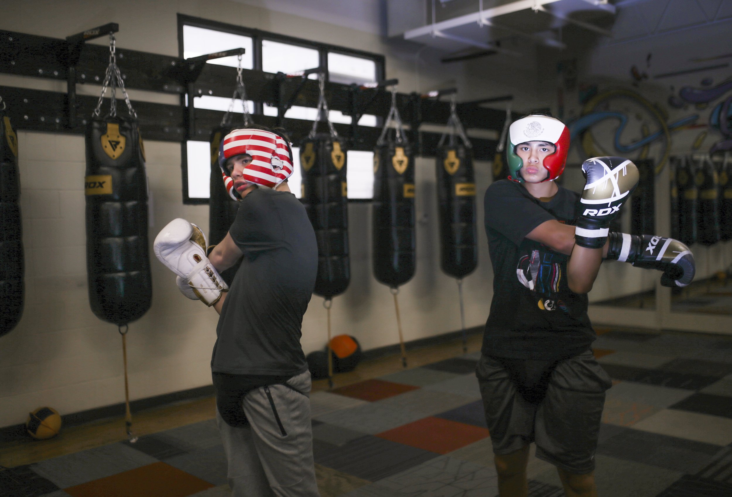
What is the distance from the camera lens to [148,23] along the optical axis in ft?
13.4

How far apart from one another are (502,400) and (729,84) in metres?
5.51

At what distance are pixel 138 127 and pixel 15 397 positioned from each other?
5.83ft

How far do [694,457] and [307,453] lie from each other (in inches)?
88.1

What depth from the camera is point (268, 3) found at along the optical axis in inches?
190

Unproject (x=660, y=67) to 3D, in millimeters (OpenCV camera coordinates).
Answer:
(3160, -1942, 6426)

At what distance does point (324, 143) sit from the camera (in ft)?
14.4

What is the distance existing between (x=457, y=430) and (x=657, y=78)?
15.9 ft

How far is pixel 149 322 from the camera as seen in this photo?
163 inches

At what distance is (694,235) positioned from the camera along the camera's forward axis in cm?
654

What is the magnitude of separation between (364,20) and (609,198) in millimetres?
4545

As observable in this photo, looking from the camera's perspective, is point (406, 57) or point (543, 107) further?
point (543, 107)

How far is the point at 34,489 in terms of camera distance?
2865mm

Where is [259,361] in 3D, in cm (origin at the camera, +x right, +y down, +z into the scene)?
(-31, 33, 173)

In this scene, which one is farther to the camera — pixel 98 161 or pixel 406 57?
pixel 406 57

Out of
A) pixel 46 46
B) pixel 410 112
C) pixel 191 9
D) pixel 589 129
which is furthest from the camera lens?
pixel 589 129

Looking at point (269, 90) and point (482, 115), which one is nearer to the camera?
point (269, 90)

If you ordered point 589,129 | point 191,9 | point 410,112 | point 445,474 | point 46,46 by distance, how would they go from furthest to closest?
1. point 589,129
2. point 410,112
3. point 191,9
4. point 46,46
5. point 445,474

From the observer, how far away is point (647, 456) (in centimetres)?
304

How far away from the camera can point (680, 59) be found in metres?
6.26

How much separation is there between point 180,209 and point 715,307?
17.6 feet

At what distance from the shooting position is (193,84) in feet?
14.0

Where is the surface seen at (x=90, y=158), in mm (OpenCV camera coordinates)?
(-1530, -496, 3316)
